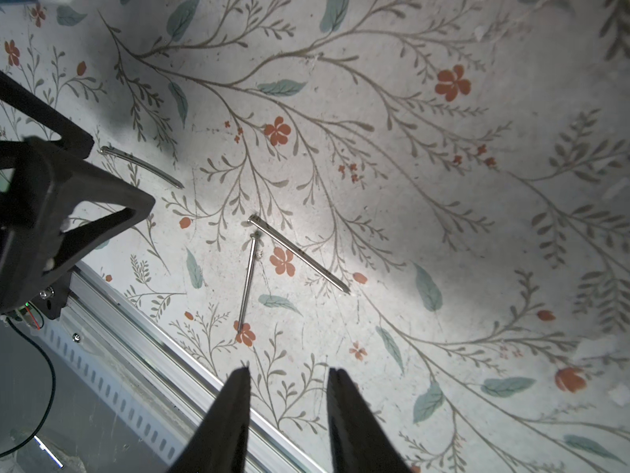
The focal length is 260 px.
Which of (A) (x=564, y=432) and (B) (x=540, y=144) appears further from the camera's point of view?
(A) (x=564, y=432)

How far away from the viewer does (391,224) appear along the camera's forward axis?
0.148 m

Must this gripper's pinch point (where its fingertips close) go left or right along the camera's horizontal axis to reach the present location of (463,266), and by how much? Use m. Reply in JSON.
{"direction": "right", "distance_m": 0.083}

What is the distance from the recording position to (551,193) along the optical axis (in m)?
0.127

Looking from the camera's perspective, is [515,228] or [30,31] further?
[30,31]

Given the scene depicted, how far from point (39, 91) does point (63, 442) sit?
1.216 ft

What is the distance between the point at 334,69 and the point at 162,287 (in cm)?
19.1

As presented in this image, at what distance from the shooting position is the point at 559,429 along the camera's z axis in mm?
149

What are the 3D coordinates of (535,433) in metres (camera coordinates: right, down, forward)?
(0.115, 0.096, 0.153)

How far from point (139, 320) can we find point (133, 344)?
2.8 cm

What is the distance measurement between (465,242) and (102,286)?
0.931 feet

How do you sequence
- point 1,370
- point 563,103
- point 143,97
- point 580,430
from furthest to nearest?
point 1,370, point 143,97, point 580,430, point 563,103

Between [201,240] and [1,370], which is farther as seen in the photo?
[1,370]

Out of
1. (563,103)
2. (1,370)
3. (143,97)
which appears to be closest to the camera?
(563,103)

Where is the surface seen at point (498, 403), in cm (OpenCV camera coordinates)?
(9.8, 8.4, 15.4)

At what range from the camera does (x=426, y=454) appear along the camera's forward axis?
0.567 ft

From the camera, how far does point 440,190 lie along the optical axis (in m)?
0.138

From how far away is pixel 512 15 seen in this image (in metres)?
0.117

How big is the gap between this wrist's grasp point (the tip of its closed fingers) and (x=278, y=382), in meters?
0.111

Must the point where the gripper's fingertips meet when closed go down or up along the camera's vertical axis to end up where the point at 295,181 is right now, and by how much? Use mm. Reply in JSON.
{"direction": "up", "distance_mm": 79}

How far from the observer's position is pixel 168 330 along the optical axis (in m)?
0.212

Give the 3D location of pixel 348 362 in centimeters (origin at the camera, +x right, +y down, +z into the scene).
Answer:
(2.0, 7.5, 17.3)

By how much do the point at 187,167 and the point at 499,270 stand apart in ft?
0.627

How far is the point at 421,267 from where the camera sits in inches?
5.86

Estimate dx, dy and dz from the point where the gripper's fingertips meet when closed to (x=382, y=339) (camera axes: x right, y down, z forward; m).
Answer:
(0.048, 0.008, 0.068)

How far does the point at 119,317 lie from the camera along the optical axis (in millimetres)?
227

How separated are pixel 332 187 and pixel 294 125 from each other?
0.039 meters
